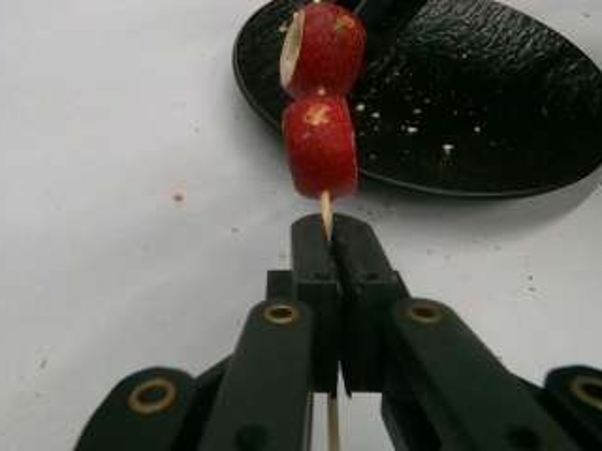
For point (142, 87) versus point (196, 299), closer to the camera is point (196, 299).
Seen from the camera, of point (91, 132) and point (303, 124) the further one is point (91, 132).
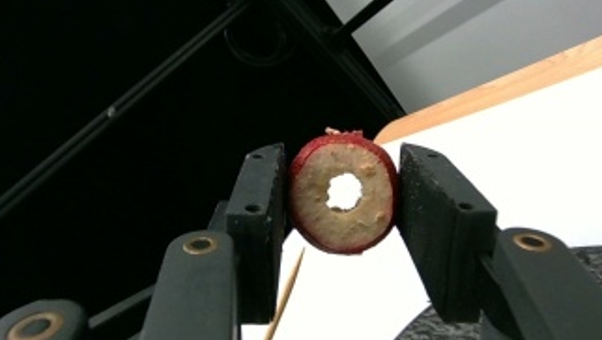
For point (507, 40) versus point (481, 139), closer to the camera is point (481, 139).
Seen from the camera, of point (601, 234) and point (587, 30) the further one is point (587, 30).
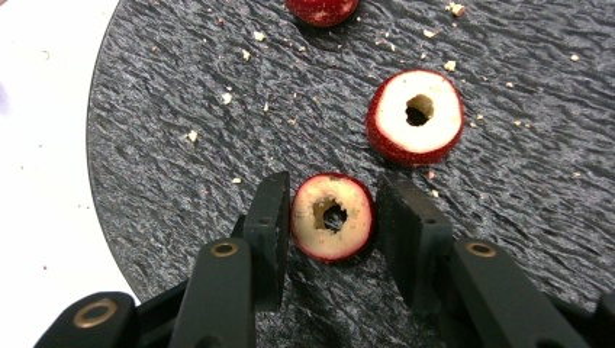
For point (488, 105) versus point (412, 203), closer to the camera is point (412, 203).
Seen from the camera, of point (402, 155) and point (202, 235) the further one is point (202, 235).
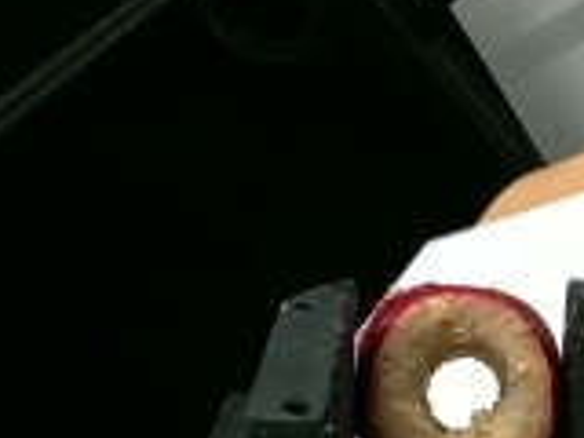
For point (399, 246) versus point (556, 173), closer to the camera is point (556, 173).
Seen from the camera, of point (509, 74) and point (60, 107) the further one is point (509, 74).
